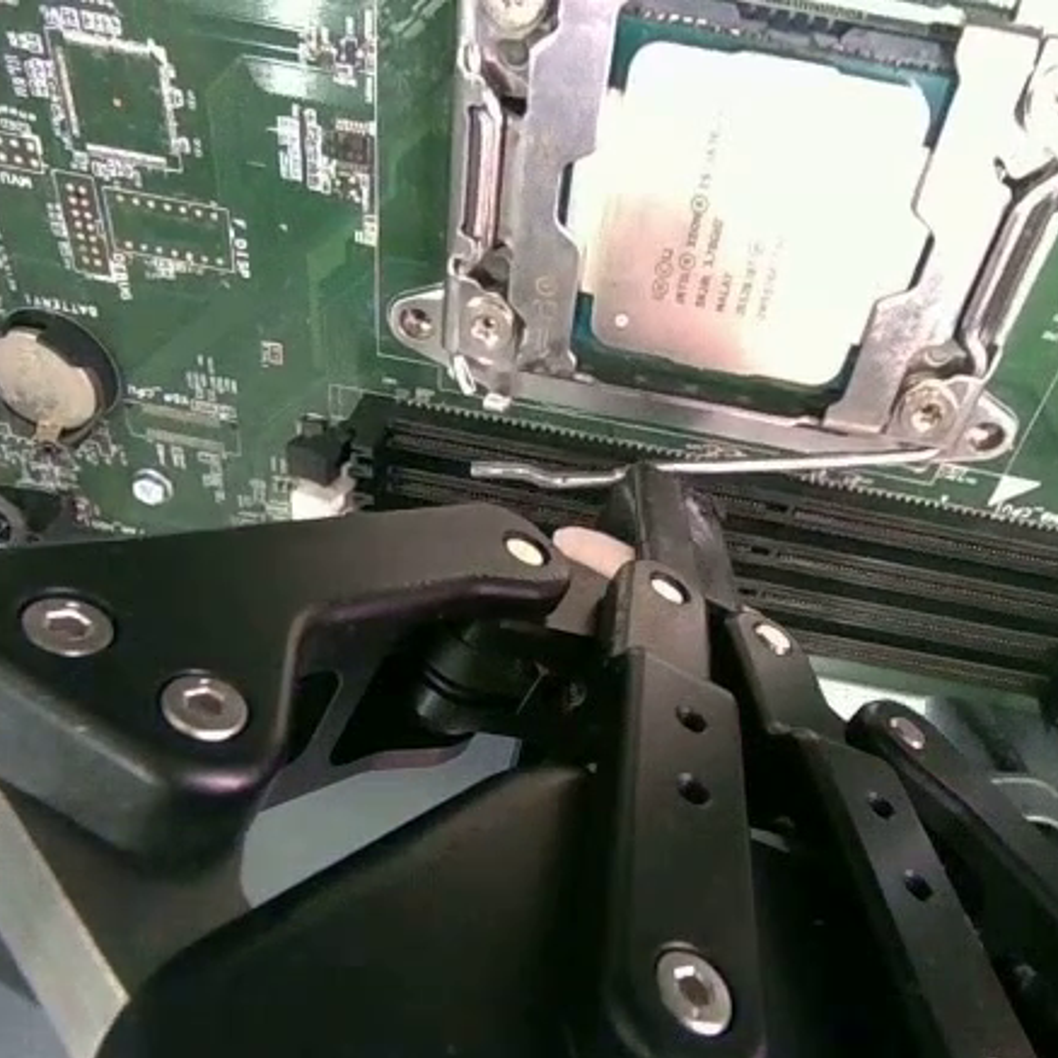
Once the photo is flipped top to bottom, which side of the frame holds the cpu, left or right?

right

Would the cpu be in the half of this photo touching the neighbouring image if the neighbour went on the right?

yes

